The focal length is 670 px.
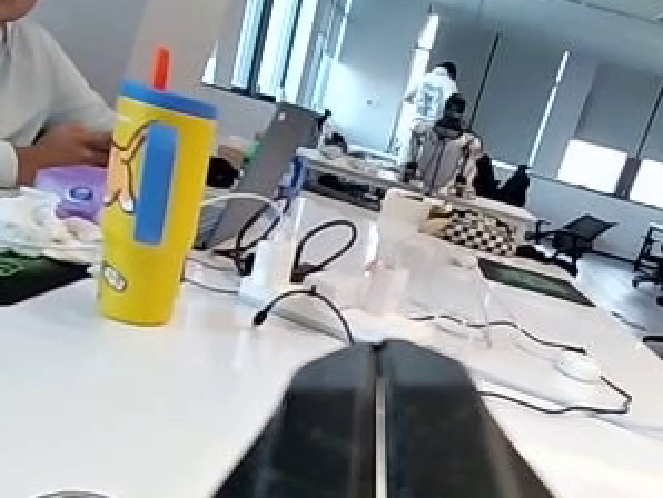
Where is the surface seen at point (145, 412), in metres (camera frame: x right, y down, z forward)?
(-0.127, 0.112, 0.456)

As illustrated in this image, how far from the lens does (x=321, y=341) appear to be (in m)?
0.713

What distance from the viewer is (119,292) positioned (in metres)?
0.618

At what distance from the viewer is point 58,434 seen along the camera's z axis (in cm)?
40.3

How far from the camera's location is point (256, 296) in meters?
0.778

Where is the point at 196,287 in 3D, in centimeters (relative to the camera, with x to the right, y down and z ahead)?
(-15.8, 4.7, 80.4)

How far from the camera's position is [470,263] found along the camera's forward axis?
1.506m

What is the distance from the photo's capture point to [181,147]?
0.590 meters

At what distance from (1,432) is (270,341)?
1.017 feet

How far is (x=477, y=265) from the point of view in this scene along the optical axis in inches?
59.04

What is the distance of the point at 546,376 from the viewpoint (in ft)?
2.525

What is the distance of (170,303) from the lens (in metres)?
0.647

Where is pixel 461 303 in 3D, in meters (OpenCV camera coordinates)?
(0.212, 0.089, 1.083)

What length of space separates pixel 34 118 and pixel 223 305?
787 mm

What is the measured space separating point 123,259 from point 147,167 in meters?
0.085
